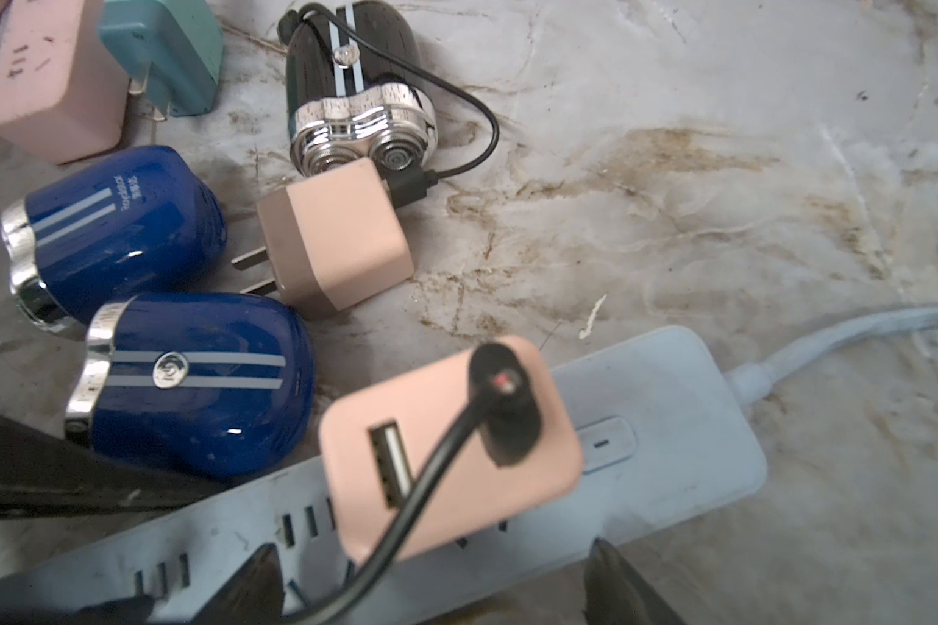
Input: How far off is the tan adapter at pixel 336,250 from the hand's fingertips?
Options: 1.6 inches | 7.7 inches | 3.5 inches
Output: 3.5 inches
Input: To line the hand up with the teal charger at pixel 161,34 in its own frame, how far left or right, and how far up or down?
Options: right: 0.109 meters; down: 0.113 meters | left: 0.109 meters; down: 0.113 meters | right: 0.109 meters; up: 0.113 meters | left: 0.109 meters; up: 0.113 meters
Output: left: 0.109 meters; up: 0.113 meters
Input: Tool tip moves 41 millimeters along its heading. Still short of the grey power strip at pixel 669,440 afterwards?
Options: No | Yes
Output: No
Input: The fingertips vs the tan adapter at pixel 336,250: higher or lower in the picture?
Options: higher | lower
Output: lower
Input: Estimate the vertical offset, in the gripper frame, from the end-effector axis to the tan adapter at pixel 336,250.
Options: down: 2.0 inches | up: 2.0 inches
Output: up: 2.0 inches
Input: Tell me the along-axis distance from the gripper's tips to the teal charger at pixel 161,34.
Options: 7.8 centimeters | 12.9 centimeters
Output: 12.9 centimeters
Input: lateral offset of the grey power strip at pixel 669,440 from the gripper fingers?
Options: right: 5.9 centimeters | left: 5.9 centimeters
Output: right: 5.9 centimeters
